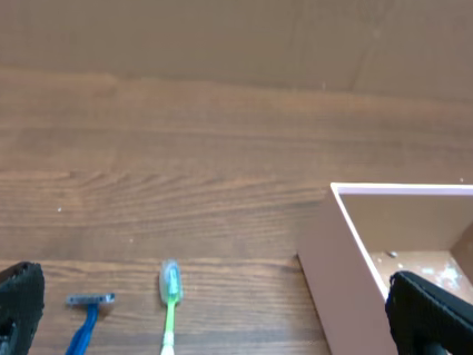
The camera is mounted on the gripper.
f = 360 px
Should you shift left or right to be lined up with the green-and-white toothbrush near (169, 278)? Left
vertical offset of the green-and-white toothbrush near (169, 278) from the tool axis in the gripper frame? 16.0 centimetres down
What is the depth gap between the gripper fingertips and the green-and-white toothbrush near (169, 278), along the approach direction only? ~16.2 centimetres
